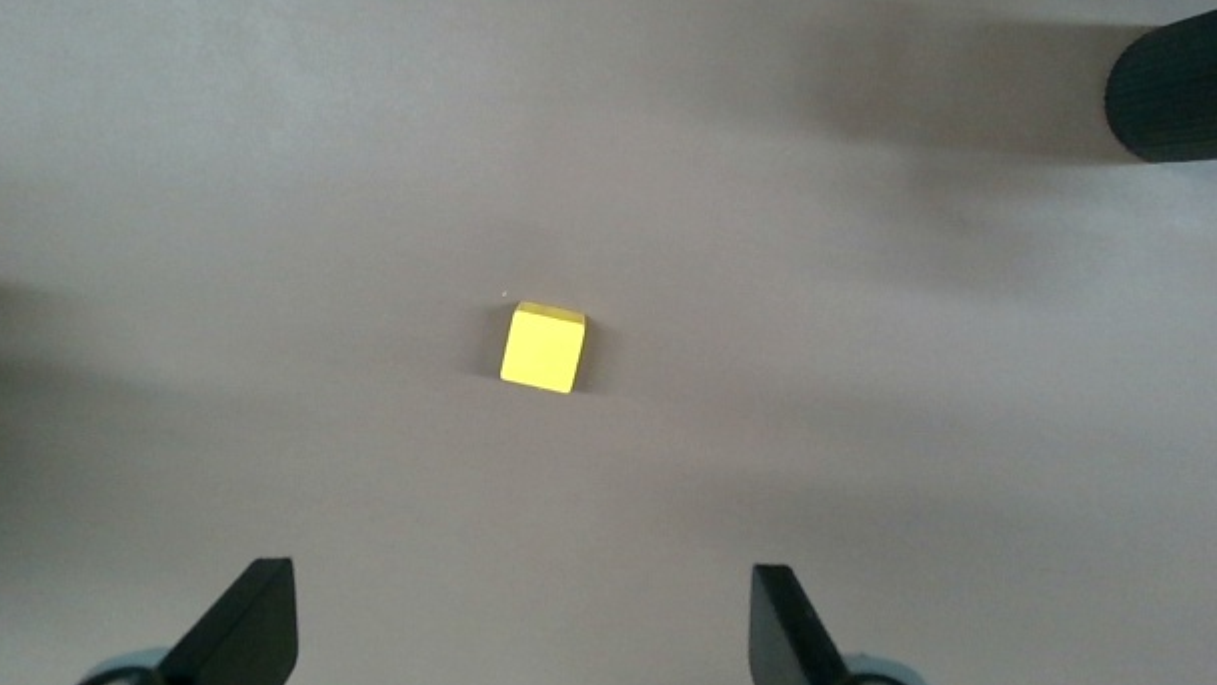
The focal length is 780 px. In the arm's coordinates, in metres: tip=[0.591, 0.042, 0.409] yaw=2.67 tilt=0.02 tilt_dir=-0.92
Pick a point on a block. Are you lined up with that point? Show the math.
Block: pixel (539, 349)
Spot straight below the gripper: (572, 333)
Gap right in the picture ~ -0.022 m
Gap up in the picture ~ -0.011 m
Picture right, in the arm's axes = (cos(yaw), sin(yaw)) = (cos(2.67), sin(2.67)) = (-0.891, 0.454)
Picture up, in the arm's axes = (-sin(yaw), cos(yaw)) = (-0.454, -0.891)
Move = gap right * picture right + gap up * picture up = -0.022 * (-0.891, 0.454) + (-0.011) * (-0.454, -0.891) = (0.025, 0.000) m
Goal = tip + move = (0.591, 0.042) + (0.025, 0.000) = (0.616, 0.042) m
Distance to move = sqrt(0.025**2 + 0.000**2) = 0.025 m
Lined up (within 0.02 m)? 0.025 >= 0.02, so no
